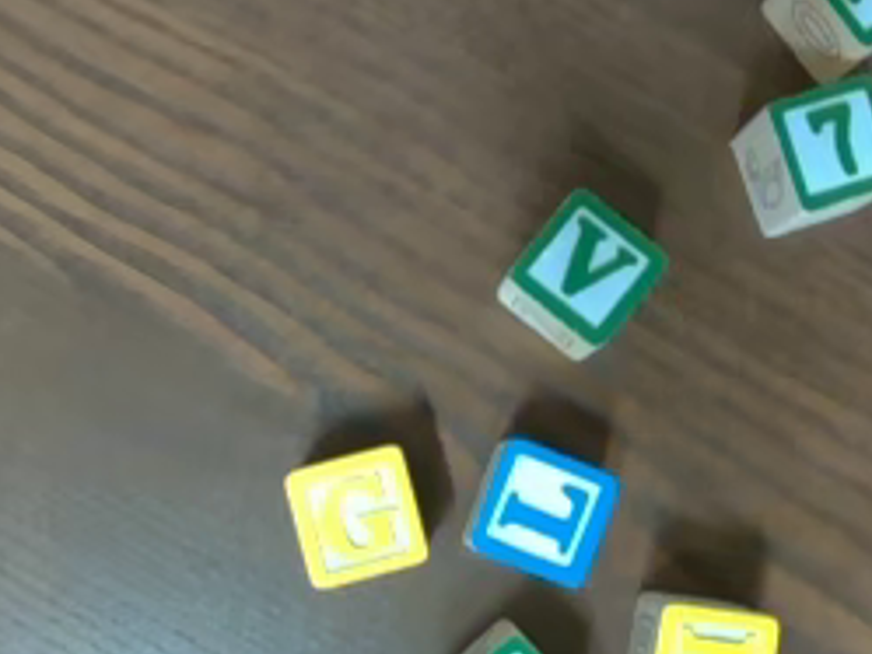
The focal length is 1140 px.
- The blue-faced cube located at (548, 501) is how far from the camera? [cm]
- 28.4 cm.
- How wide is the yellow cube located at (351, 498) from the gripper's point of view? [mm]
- 29 mm.
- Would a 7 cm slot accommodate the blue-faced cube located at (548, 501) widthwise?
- Yes.
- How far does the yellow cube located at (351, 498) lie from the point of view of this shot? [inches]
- 11.1 in.
